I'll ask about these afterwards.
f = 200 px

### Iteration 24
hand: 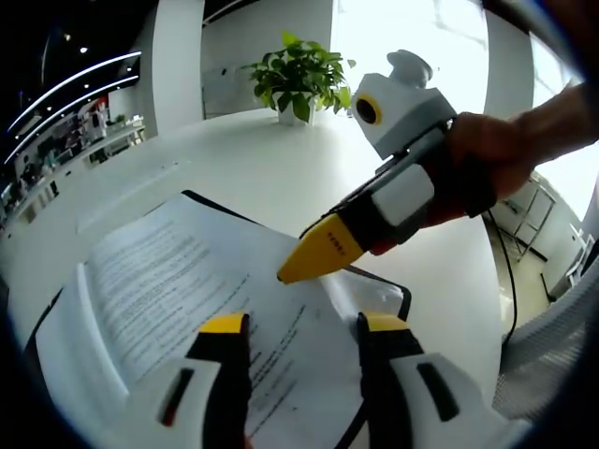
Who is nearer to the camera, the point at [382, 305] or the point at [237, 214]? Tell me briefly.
The point at [382, 305] is in front.
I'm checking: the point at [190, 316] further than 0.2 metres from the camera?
no
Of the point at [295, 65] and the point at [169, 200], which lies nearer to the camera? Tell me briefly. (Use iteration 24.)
Going with the point at [169, 200].
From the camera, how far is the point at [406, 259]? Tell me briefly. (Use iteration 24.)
I'd estimate 0.176 metres.

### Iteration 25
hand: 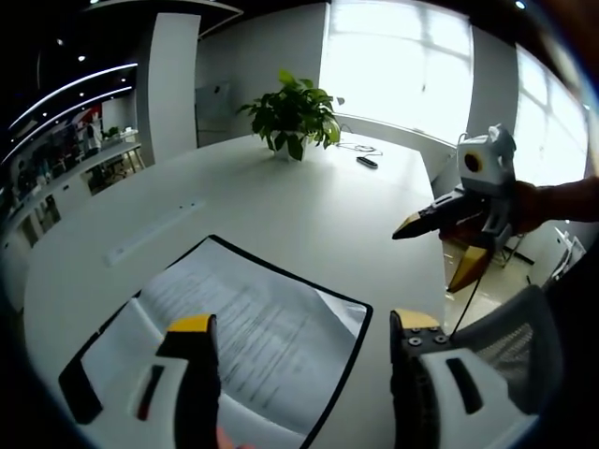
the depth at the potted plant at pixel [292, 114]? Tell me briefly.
It's about 0.621 metres away.
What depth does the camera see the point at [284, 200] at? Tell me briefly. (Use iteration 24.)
Somewhere near 0.248 metres.
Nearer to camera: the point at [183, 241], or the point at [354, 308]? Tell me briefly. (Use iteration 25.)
The point at [354, 308] is nearer the lens.
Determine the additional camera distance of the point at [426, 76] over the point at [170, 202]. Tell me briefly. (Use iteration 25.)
Looks like 0.899 metres.
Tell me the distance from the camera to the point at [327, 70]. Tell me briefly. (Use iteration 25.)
It's about 1.820 metres away.
